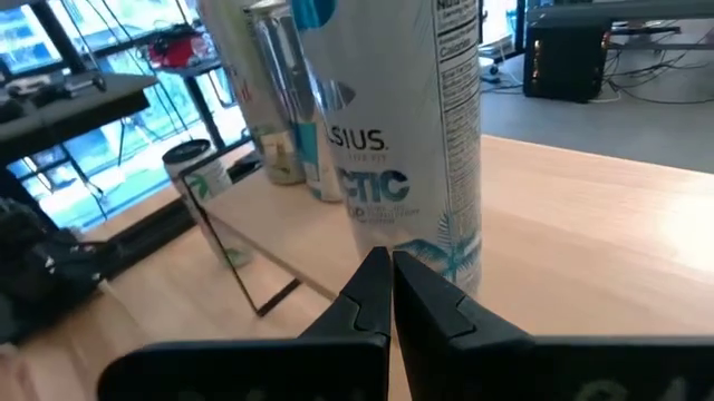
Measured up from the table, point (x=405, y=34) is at 130 millimetres.
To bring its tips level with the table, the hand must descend 71 millimetres.
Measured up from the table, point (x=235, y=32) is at 124 millimetres.
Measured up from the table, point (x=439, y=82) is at 115 millimetres.
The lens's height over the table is 149 millimetres.
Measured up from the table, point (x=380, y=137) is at 102 millimetres.
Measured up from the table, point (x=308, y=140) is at 56 millimetres.
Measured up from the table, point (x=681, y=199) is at 0 millimetres.
